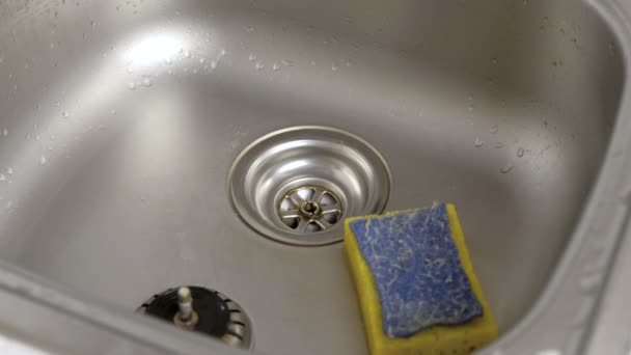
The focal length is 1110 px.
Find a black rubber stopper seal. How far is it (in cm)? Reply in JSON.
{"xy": [200, 305], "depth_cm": 69.9}
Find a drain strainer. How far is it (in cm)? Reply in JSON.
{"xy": [308, 184], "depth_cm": 81.3}
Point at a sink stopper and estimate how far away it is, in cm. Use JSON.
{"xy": [201, 313], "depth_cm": 69.4}
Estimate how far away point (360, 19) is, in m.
0.82
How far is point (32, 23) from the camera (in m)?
0.78
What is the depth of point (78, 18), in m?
0.81
